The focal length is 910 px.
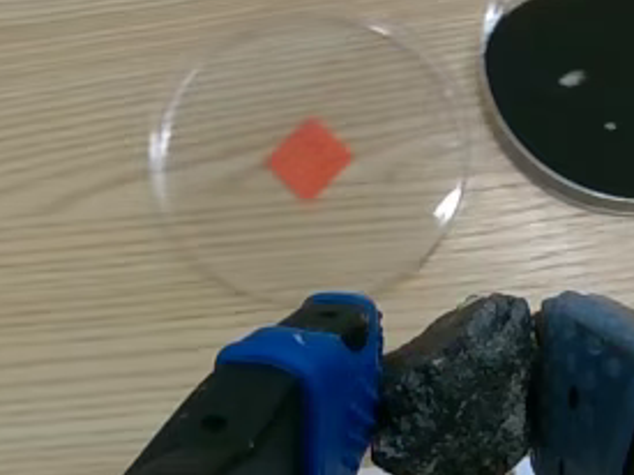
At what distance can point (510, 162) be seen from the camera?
0.261 m

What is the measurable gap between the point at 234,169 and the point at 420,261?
6.0cm

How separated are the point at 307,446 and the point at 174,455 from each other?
23mm

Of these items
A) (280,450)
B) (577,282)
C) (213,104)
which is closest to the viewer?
(280,450)

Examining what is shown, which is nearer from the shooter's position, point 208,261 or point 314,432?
point 314,432

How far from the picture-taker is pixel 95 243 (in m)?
0.261

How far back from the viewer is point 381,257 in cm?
25.4

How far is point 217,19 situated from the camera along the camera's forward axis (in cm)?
28.1

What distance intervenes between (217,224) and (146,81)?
0.050 metres

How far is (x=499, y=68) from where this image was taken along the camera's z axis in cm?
26.8

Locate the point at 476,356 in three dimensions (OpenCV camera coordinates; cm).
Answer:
(2.2, 1.7, 12.5)

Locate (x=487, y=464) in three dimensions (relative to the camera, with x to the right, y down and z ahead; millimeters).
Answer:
(25, 33, 128)

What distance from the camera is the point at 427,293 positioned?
25.0cm

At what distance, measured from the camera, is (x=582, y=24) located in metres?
0.271

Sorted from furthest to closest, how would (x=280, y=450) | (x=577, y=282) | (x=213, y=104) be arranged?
1. (x=213, y=104)
2. (x=577, y=282)
3. (x=280, y=450)

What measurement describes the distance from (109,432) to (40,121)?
95 millimetres

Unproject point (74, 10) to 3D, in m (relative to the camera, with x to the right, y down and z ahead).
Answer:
(-0.073, -0.068, 0.284)

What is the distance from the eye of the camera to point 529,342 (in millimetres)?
128

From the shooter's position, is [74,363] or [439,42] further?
[439,42]

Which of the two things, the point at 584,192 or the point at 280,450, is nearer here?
the point at 280,450

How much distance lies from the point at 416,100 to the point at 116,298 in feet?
0.338

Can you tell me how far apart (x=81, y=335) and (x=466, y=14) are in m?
0.146

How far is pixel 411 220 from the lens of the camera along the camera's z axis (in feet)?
0.844
